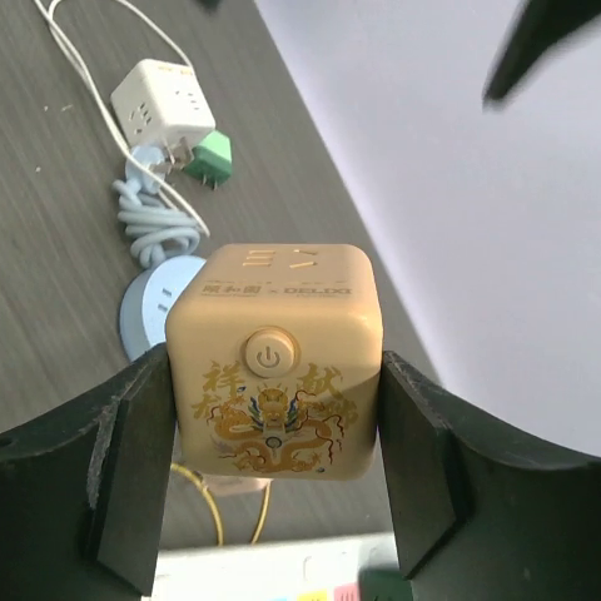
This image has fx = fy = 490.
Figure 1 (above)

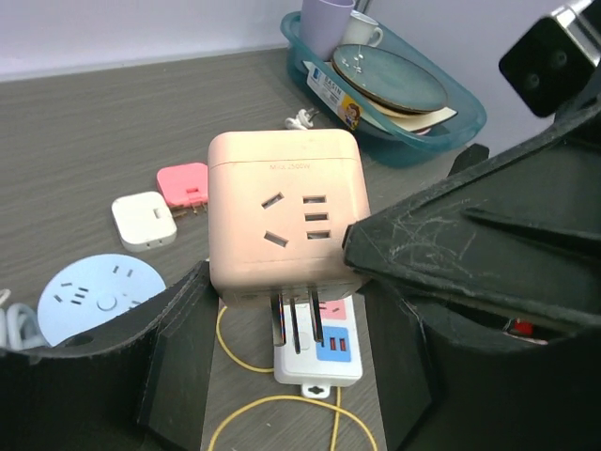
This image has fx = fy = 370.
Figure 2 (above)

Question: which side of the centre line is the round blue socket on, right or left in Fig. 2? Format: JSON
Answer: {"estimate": "left"}

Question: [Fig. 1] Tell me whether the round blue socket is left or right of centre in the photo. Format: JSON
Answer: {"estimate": "left"}

